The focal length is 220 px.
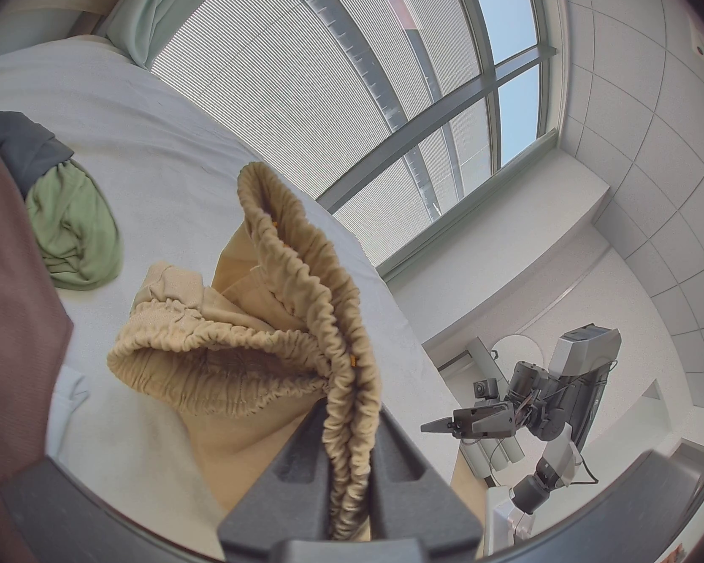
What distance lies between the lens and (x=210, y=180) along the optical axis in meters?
0.402

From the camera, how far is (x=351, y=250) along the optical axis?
48.08 inches

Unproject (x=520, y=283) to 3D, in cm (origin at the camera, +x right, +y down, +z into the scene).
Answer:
(190.2, 1.9, 211.3)

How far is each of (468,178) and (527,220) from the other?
0.739m

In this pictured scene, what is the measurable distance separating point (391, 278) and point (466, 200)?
110.5cm

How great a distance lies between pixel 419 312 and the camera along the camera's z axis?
212.8 centimetres

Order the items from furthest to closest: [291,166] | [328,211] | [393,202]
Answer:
1. [393,202]
2. [328,211]
3. [291,166]

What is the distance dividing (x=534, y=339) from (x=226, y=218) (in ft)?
9.990

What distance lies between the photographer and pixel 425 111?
4.181 feet

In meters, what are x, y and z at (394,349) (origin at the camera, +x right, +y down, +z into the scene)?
(0.144, 0.227, 0.706)

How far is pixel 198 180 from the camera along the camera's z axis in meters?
0.361

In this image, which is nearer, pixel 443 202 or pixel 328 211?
pixel 328 211

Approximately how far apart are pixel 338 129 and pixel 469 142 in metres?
1.211

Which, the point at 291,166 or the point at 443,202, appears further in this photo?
the point at 443,202

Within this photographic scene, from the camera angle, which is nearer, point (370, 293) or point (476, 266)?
point (370, 293)

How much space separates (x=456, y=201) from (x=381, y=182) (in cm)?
100.2

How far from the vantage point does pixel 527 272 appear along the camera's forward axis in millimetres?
1905

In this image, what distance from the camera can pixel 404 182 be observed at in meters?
1.614

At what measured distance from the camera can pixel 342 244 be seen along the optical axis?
1.117m

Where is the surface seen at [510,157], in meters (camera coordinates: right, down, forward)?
(1.787, -1.389, 1.932)

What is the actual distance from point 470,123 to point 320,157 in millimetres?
1297

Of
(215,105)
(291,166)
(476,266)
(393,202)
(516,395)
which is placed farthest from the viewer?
(476,266)

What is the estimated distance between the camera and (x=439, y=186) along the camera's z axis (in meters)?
1.799
